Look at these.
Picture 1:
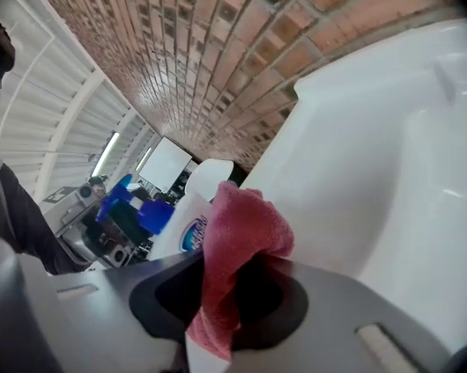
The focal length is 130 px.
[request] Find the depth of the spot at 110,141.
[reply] about 2.14 m
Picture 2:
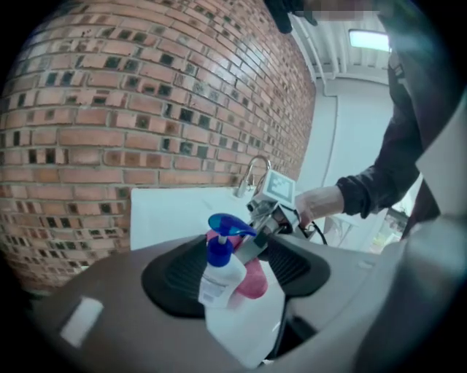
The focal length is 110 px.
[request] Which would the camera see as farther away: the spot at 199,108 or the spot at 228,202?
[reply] the spot at 228,202
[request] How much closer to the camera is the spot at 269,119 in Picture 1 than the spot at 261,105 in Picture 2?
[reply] 0.11 m
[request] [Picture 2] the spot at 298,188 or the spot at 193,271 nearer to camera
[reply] the spot at 193,271
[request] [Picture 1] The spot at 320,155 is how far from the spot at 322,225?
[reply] about 0.10 m
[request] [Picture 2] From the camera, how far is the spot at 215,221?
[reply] about 0.11 m
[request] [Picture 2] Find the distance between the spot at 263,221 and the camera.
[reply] about 0.17 m
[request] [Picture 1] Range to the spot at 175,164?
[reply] about 3.17 m
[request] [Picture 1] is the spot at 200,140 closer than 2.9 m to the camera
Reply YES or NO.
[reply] YES
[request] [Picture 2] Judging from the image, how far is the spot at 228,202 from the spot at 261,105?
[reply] about 0.61 m
